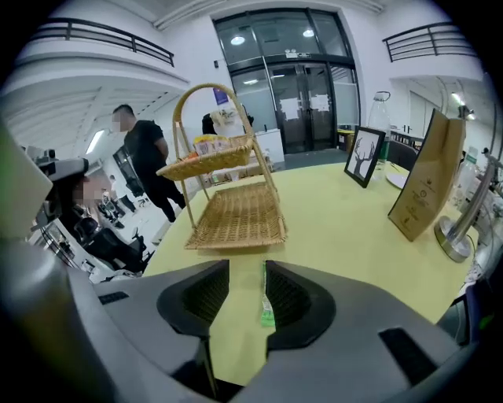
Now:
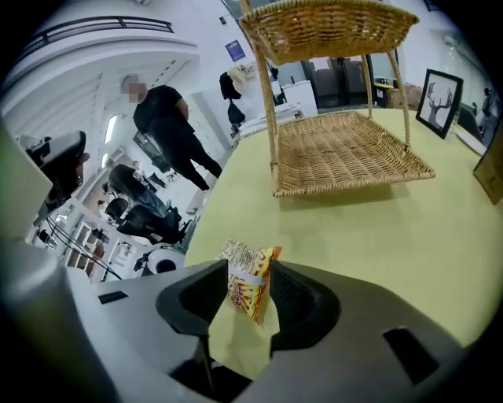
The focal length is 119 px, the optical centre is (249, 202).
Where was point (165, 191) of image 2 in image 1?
[134, 216]
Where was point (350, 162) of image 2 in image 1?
[243, 226]
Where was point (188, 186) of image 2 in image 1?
[157, 215]
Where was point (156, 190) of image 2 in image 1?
[125, 213]
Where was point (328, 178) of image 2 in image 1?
[223, 238]
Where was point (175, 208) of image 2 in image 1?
[141, 237]
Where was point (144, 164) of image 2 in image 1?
[118, 183]
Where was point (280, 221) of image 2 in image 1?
[194, 262]
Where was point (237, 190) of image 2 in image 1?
[179, 237]
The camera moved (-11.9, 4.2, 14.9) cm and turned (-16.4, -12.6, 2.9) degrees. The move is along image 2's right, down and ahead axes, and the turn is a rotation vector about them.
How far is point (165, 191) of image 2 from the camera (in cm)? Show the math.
In image 1: (134, 216)
Lens distortion: too large to triangulate
Depth by eye ≈ 379.9 cm
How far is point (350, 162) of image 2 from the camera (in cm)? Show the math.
In image 1: (243, 226)
Lens distortion: too large to triangulate
Depth by eye ≈ 16.0 cm
